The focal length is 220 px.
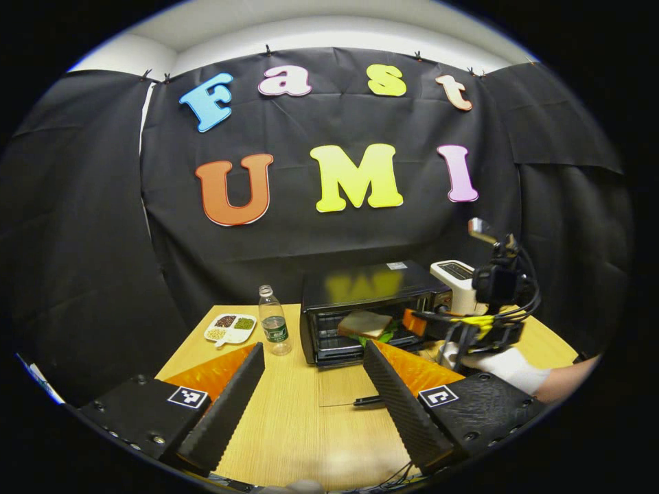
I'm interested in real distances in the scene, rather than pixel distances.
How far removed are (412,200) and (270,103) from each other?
0.751m

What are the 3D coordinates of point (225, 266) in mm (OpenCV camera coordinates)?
(-410, 87, 794)

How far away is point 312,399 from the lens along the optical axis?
34.5 cm

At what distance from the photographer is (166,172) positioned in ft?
2.197

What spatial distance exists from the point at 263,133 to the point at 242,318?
2.596 ft

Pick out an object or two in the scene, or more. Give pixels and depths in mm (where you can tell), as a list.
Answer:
- sandwich (364,324): 485 mm
- door handle (368,400): 318 mm
- black electric oven (368,289): 455 mm
- water bottle (273,328)

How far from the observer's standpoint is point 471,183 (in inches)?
31.09

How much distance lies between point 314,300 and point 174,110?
1099 millimetres

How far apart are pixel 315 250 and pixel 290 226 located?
137 mm

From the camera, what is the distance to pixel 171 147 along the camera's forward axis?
2.156ft

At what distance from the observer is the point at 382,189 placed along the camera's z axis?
824mm

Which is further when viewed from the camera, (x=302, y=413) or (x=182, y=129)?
(x=182, y=129)

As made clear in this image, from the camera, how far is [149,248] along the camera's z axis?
2.185ft

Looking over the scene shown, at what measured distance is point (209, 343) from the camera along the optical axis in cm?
51.2

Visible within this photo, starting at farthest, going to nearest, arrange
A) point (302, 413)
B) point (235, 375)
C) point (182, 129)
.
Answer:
point (182, 129)
point (302, 413)
point (235, 375)

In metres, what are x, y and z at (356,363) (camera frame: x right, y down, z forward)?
(0.069, 0.311, 0.448)

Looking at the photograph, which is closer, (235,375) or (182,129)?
(235,375)

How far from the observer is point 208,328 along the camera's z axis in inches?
21.99
